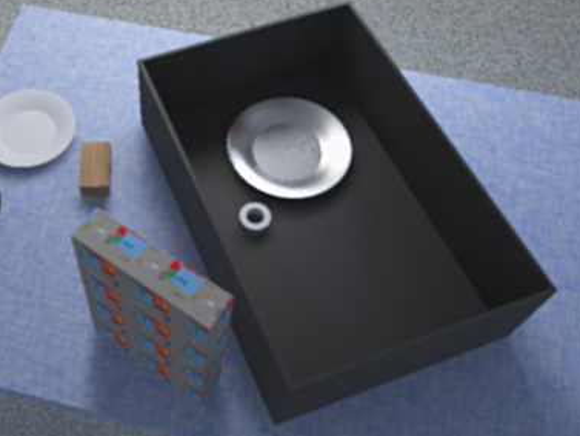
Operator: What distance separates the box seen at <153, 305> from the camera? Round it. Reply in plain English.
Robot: The camera is 86 centimetres from the box seen at <153, 305>.
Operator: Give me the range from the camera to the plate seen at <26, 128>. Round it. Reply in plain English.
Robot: Close to 128 centimetres.
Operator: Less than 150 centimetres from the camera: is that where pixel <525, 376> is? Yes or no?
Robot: yes
